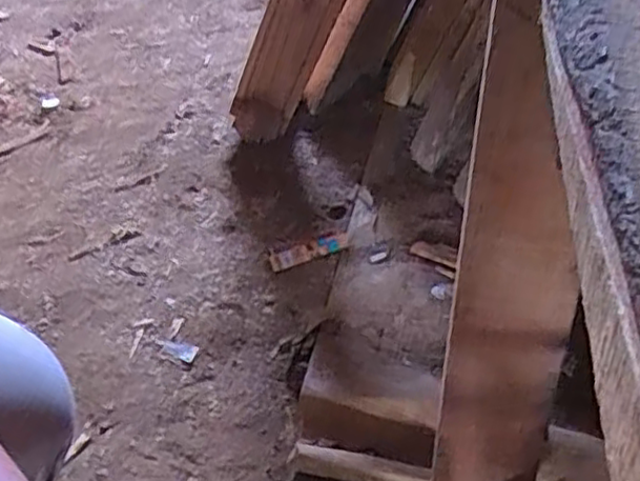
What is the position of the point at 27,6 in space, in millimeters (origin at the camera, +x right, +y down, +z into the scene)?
(-780, -623, 1915)

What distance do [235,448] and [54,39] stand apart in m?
1.346

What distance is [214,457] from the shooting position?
2.594 ft

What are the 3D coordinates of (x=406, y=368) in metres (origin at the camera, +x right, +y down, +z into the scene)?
(0.100, 0.149, 0.838)

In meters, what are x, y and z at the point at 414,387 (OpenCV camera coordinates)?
(0.106, 0.164, 0.803)

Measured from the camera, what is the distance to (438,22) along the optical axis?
1.159 meters

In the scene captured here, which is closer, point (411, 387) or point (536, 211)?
point (536, 211)

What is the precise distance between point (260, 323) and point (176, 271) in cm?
18.3

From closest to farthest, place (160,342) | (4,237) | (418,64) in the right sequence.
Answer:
(160,342) < (4,237) < (418,64)

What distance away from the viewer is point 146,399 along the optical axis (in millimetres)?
877

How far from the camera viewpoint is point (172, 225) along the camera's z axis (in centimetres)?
115.0

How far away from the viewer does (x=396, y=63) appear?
1353mm

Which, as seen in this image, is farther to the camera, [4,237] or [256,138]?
[256,138]

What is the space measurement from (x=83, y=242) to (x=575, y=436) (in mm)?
783

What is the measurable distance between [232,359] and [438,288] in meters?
0.280

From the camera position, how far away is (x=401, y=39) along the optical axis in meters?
1.303

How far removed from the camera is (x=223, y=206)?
1160 mm

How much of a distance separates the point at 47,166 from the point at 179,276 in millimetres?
428

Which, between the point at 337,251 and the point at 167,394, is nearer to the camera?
the point at 167,394

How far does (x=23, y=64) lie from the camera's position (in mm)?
1706

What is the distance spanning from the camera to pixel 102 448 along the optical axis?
32.40 inches

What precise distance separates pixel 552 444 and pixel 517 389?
0.658ft

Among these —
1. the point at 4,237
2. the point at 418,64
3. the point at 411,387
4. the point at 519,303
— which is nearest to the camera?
the point at 519,303
